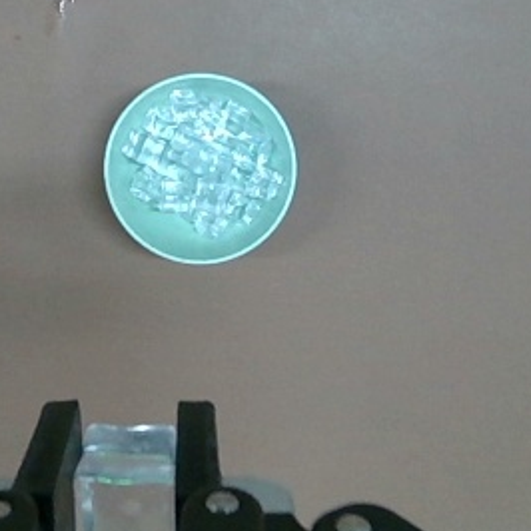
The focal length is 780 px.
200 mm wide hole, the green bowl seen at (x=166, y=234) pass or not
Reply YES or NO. YES
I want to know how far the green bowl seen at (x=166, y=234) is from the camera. 571 mm
